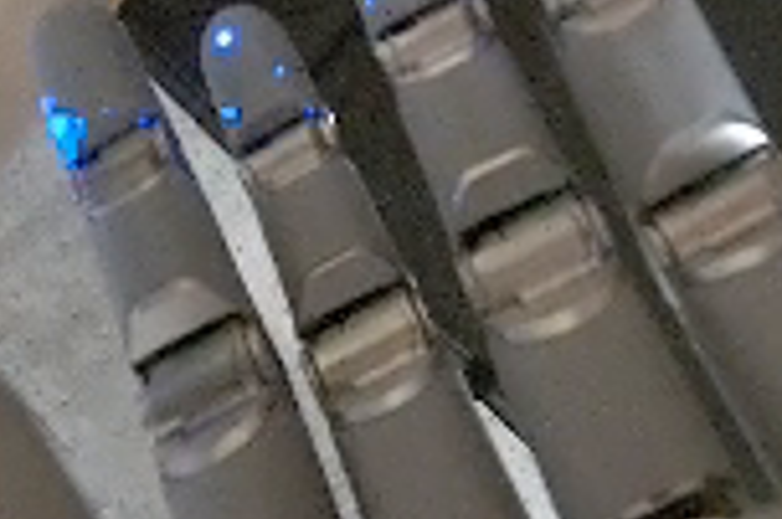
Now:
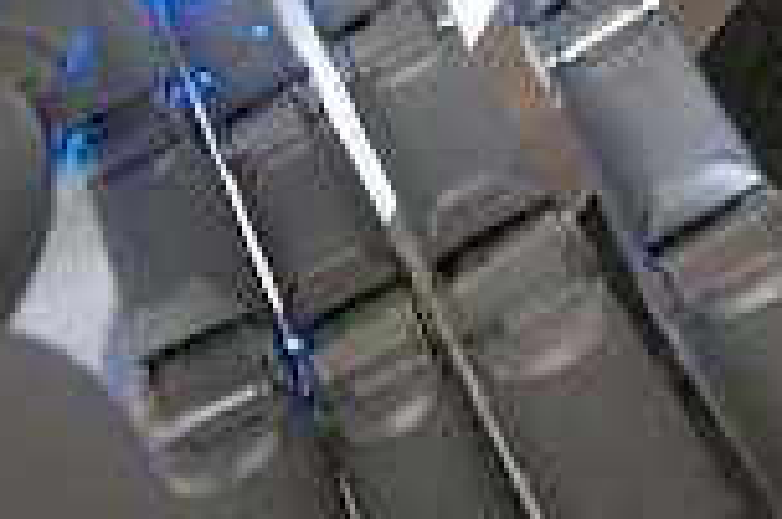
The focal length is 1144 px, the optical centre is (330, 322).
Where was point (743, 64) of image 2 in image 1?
out of view
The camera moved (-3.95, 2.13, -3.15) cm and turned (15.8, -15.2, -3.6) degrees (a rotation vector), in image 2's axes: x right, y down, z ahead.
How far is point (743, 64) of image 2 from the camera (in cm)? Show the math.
In image 1: out of view, so can't triangulate
Depth: about 56.1 cm
